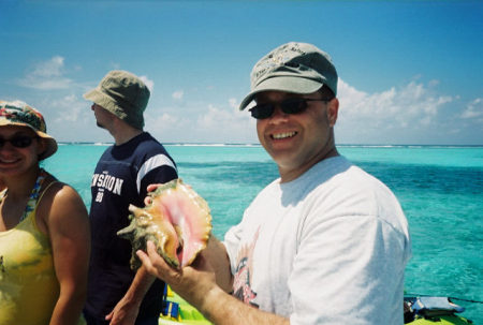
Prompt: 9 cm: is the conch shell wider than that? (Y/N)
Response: Y

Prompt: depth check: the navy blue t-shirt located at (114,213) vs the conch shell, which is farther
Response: the navy blue t-shirt

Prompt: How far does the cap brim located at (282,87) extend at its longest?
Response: 16.4 cm

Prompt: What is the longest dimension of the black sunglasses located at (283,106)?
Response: 17.3 cm

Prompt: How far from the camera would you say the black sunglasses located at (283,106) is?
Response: 80.4 cm

